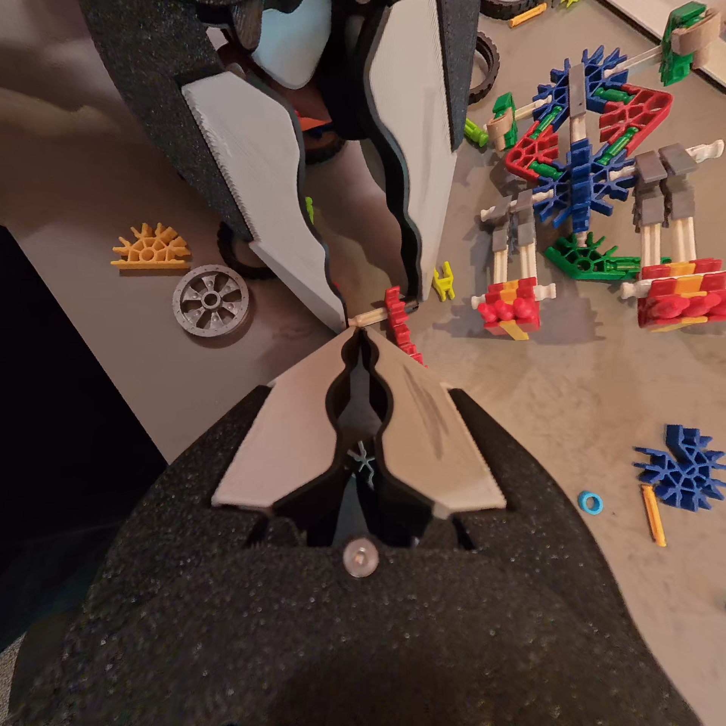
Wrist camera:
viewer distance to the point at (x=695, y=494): 5.4 inches.
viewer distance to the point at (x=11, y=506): 5.8 inches.
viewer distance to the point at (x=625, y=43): 7.4 inches.
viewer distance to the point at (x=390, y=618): 1.8 inches.
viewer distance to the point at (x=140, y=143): 6.9 inches.
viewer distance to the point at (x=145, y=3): 2.6 inches.
